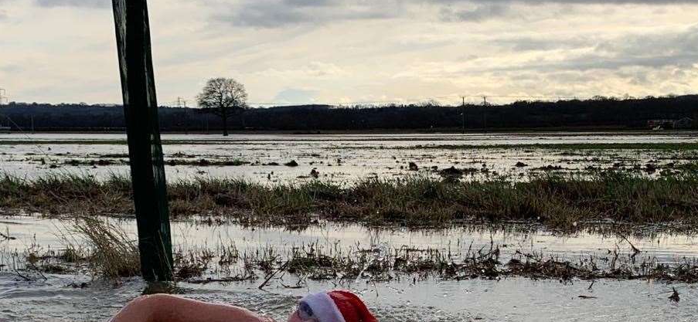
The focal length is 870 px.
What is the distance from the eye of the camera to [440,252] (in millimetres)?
12283

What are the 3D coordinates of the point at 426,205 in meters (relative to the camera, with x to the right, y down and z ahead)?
(1.60, 0.91, 18.00)

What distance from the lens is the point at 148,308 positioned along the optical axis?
6.45 m

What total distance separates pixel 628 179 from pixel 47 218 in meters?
12.7

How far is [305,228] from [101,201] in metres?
6.58

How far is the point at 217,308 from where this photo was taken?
6.79 m

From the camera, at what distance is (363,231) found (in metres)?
15.2

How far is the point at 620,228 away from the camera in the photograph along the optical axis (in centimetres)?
1484

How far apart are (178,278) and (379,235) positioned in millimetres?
4806

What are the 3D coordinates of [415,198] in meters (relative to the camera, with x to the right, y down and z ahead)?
(1.45, 0.80, 18.86)

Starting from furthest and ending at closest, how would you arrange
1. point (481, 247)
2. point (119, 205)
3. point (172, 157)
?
1. point (172, 157)
2. point (119, 205)
3. point (481, 247)

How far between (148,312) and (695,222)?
11.7m

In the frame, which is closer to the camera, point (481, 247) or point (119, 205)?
point (481, 247)

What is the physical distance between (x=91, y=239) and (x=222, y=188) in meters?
10.6

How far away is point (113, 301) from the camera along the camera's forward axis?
9294 mm

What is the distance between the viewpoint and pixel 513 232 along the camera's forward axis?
14744mm

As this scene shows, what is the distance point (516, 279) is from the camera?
10041mm

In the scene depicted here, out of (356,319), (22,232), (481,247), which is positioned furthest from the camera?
(22,232)

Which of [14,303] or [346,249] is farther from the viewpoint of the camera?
[346,249]

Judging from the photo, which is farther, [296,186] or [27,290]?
[296,186]

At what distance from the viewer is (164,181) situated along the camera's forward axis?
33.8 ft

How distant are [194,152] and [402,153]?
13.8m

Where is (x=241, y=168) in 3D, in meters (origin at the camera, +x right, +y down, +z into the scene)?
(-4.41, 0.31, 36.86)
